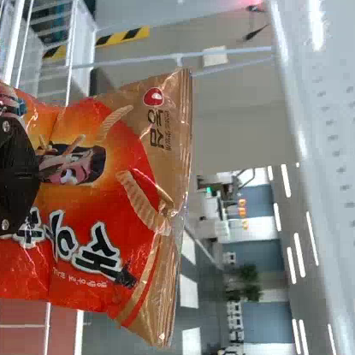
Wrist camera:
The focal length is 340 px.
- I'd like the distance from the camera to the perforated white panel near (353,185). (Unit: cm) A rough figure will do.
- It's roughly 30 centimetres from the lens.
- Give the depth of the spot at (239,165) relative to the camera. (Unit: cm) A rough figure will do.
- 225 centimetres.
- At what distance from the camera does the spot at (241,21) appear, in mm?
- About 1846 millimetres from the camera.
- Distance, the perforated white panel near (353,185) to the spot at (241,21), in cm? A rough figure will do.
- My estimate is 178 centimetres.
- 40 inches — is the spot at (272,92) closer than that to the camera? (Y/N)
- N
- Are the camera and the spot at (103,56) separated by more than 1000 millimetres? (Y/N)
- Y
